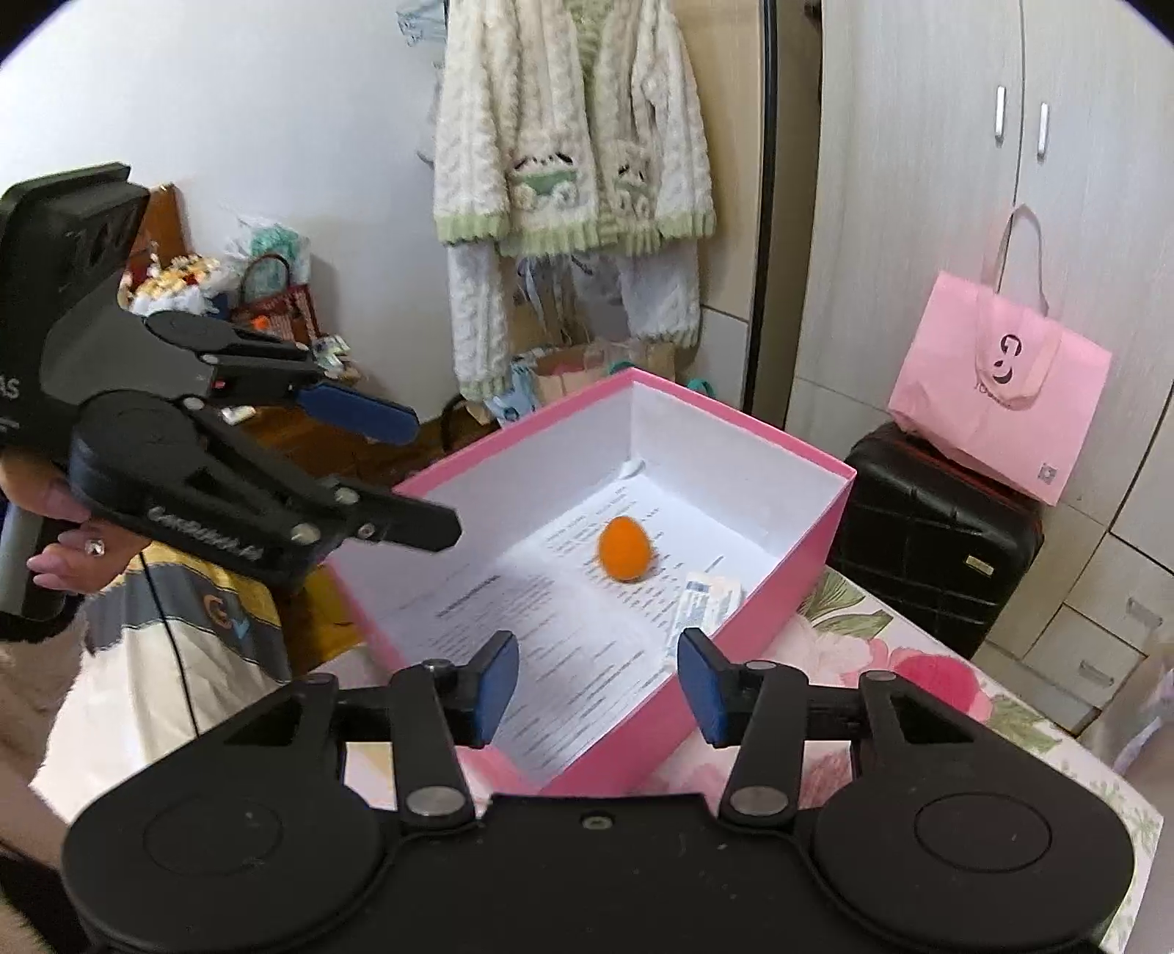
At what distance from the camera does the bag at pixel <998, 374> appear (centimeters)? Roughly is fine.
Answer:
63 cm
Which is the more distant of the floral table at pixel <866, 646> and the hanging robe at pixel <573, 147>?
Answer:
the hanging robe
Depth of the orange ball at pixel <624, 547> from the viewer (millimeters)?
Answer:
393 mm
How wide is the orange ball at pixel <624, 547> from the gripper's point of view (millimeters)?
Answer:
43 mm
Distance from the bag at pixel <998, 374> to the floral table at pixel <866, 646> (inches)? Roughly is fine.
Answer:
22 in
